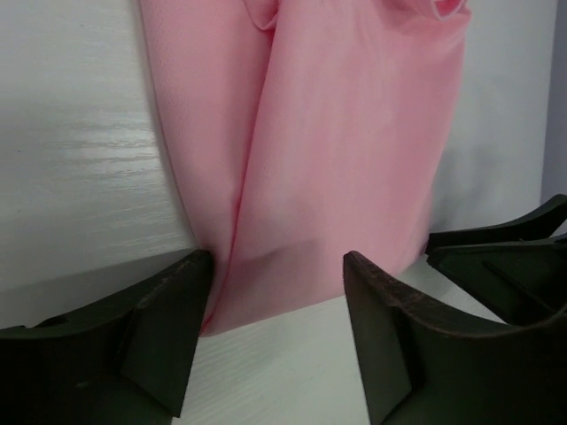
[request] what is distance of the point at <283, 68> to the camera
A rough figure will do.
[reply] 15 cm.
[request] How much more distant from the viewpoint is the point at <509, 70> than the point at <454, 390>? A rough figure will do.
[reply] 33 cm.
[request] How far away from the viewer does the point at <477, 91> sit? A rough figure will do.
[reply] 33 cm.
